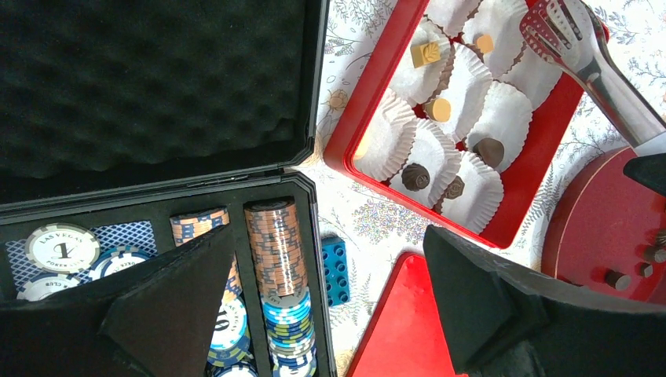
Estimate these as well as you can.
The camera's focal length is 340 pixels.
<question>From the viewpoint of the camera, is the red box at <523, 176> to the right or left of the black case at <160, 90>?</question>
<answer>right</answer>
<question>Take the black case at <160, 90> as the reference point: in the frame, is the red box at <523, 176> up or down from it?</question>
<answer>down</answer>
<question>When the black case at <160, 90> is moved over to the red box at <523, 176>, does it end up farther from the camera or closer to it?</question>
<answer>farther</answer>
